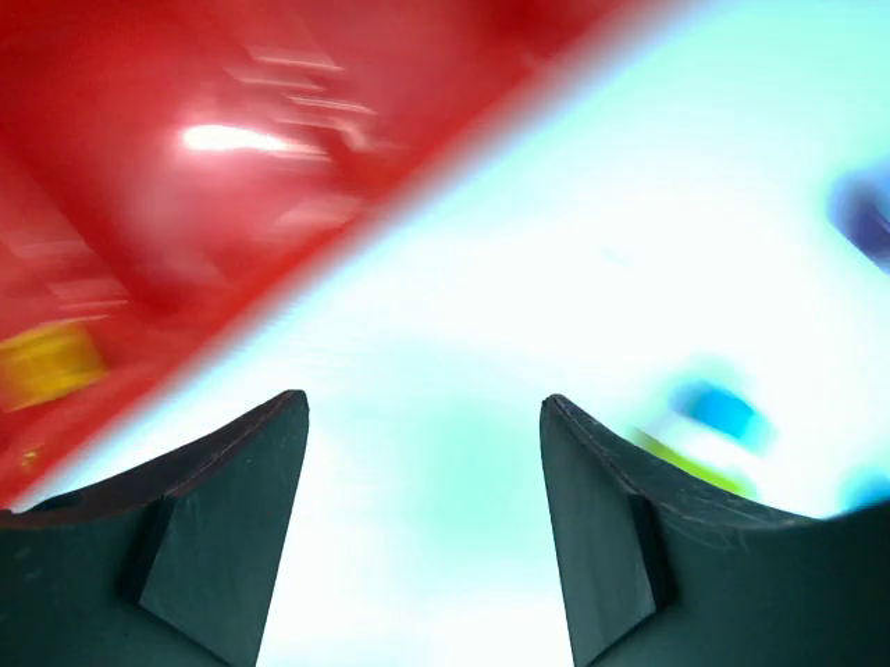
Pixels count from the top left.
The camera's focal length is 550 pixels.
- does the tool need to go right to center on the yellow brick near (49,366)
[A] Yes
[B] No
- [B]
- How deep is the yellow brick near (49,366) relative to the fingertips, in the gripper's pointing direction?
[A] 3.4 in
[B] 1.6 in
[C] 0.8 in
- [A]
